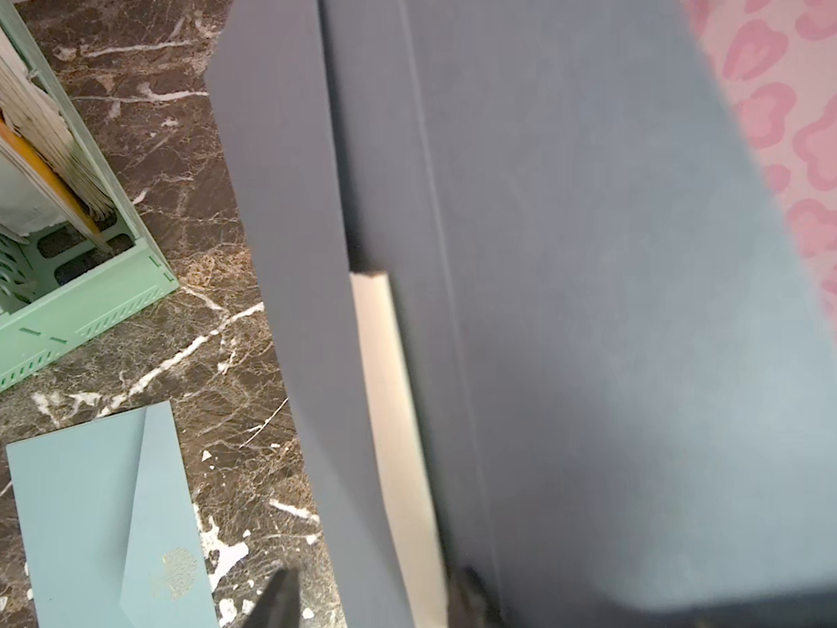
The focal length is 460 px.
### Which side of the fingers is the light blue envelope seen at (108,522) on, and how far over?
0.187 m left.

### how far forward along the gripper's pointing direction is the light blue envelope seen at (108,522) relative to the finger tips
~0.171 m.

### Teleop check: in the wrist view, should I jog up or down to line up with the grey envelope seen at (477,129), and how far?
0.084 m up.

